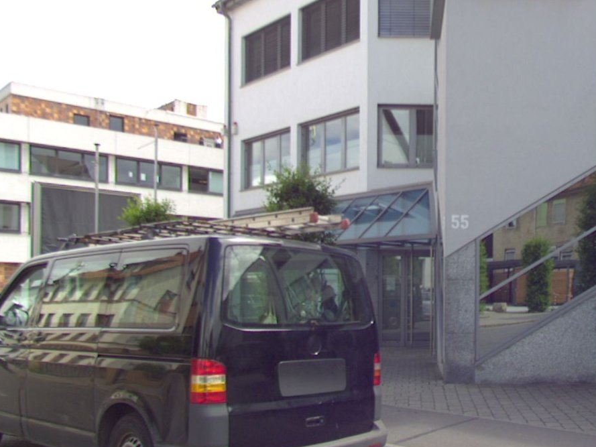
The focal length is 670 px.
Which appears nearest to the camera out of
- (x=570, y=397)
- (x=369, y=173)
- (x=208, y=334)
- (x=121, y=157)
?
(x=208, y=334)

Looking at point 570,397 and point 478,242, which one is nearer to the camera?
point 570,397

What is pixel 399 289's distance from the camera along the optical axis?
4.93m

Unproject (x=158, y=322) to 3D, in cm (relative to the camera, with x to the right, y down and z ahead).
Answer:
(-99, 71, 503)

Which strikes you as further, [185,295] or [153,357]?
[185,295]

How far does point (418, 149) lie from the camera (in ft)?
55.9

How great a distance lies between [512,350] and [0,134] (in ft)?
133

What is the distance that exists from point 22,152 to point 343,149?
3253 centimetres

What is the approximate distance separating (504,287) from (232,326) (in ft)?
22.3

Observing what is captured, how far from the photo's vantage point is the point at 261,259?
418 cm

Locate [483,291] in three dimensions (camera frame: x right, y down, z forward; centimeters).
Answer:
(285, 100, 994)

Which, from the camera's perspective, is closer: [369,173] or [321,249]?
[321,249]

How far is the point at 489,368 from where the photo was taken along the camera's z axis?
32.4ft

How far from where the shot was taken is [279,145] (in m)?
20.6

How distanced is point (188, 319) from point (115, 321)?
1016mm

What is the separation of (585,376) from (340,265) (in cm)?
603

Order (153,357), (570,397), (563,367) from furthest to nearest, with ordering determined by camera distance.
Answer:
(563,367) > (570,397) > (153,357)

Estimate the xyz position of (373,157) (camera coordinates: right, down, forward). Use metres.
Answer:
(1.93, -1.62, 16.87)

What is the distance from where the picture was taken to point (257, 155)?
2225cm

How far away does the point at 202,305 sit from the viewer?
175 inches

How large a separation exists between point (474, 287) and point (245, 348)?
659cm

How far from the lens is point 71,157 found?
1887 inches

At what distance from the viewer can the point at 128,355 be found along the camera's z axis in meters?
4.76
